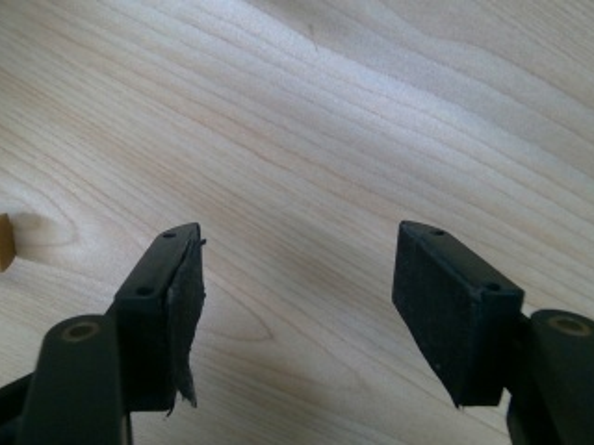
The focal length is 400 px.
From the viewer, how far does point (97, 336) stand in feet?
0.202

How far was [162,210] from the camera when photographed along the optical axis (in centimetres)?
13.7

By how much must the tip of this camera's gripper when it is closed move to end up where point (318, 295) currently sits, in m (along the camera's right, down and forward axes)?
(0.007, 0.020, 0.033)

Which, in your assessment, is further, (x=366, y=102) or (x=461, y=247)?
(x=366, y=102)

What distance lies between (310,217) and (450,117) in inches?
2.44

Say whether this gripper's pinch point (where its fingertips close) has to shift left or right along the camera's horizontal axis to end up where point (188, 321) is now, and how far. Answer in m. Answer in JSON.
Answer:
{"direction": "left", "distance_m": 0.022}

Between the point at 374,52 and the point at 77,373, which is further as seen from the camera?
the point at 374,52

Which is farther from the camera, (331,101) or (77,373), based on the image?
(331,101)

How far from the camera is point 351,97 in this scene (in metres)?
0.144

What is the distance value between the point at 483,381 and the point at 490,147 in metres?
0.103

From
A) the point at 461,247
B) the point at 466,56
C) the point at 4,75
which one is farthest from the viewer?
the point at 466,56

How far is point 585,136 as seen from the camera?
156mm

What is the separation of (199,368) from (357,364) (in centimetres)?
5.7

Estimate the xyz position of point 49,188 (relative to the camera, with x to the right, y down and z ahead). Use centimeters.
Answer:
(-8.5, -1.2, 13.2)

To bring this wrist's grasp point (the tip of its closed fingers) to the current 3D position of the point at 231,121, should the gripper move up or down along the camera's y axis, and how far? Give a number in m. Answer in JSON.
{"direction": "up", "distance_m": 0.042}

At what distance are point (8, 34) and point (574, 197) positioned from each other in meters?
0.209

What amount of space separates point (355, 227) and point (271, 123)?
4.7 cm

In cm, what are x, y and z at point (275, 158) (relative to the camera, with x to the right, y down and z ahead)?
(-0.8, -2.2, 14.2)

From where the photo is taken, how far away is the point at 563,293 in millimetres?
158

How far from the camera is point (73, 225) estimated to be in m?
0.133

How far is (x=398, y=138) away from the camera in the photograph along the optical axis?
0.147 m

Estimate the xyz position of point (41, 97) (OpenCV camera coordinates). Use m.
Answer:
(-0.087, -0.043, 0.130)

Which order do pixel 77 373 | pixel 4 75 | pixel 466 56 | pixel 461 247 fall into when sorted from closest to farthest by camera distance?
pixel 77 373 < pixel 461 247 < pixel 4 75 < pixel 466 56

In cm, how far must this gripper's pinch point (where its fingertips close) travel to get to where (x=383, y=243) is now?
4.7

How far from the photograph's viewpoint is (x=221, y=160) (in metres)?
0.139

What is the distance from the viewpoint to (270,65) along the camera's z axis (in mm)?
140

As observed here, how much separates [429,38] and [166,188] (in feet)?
0.353
